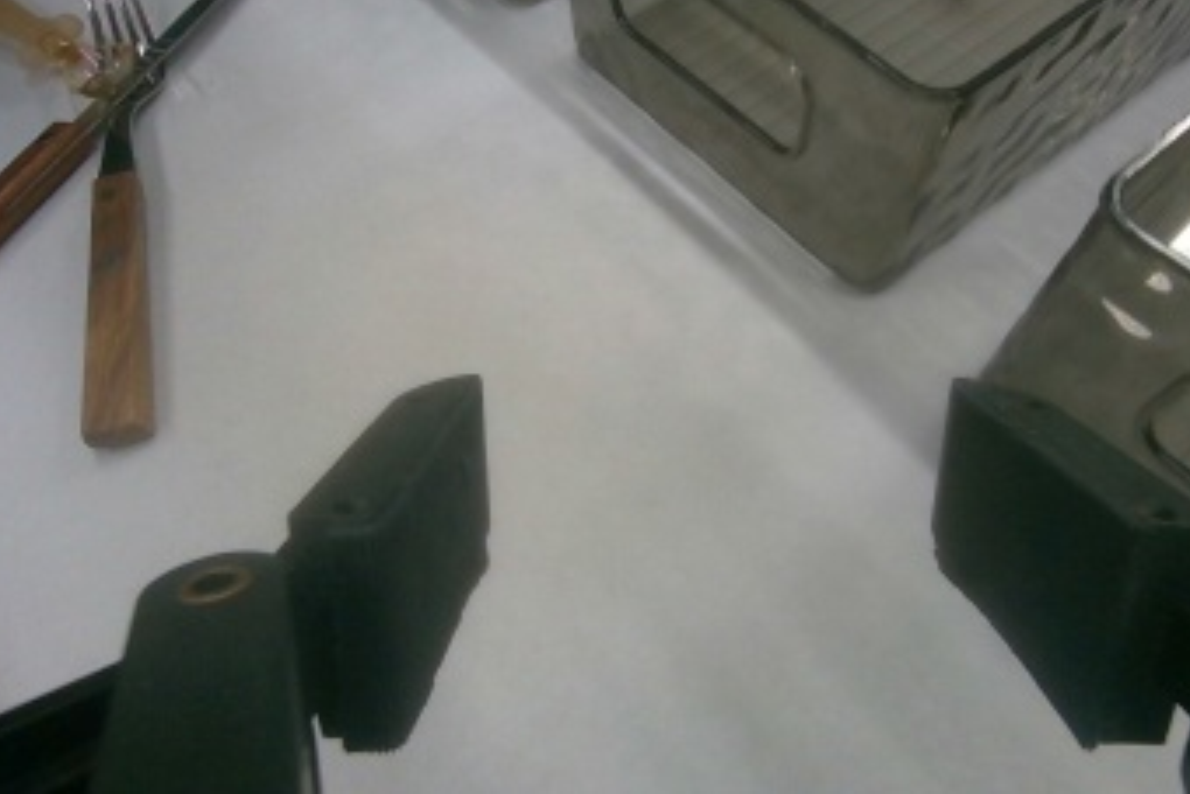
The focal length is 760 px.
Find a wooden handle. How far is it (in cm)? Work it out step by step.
Pixel: (120, 355)
Opposite edges: (89, 309), (148, 309)
Apparent size = 148 - 89 = 59 px
True size ≈ 1.6 cm
Distance from the camera = focal length · true size / apparent size = 760 · 1.6 / 59 = 20.6 cm
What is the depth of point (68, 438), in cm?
21.6
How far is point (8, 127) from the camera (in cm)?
27.7
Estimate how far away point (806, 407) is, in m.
0.211
